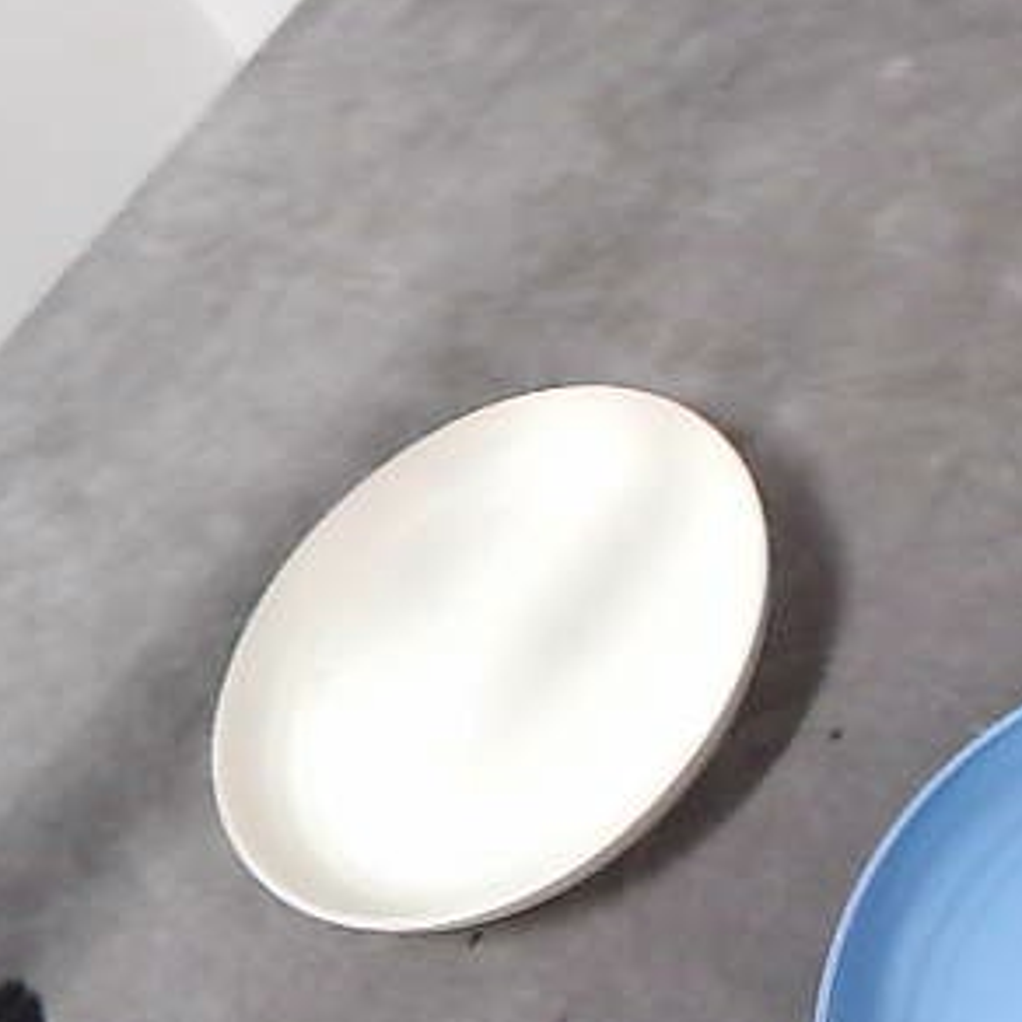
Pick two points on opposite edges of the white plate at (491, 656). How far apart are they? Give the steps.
True size ≈ 19.5 cm
Edges: (257, 876), (736, 451)
Size in pixels = √((736 − 257)² + (876 − 451)²) = 640 px
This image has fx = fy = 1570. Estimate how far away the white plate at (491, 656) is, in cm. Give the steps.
Depth = focal length × true size / size in pixels = 1570 × 19.5 / 640 = 47.8 cm
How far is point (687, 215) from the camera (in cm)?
60.3
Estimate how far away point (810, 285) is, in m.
0.55
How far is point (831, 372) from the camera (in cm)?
52.1
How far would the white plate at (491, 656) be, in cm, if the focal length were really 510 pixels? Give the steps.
Depth = focal length × true size / size in pixels = 510 × 19.5 / 640 = 15.5 cm
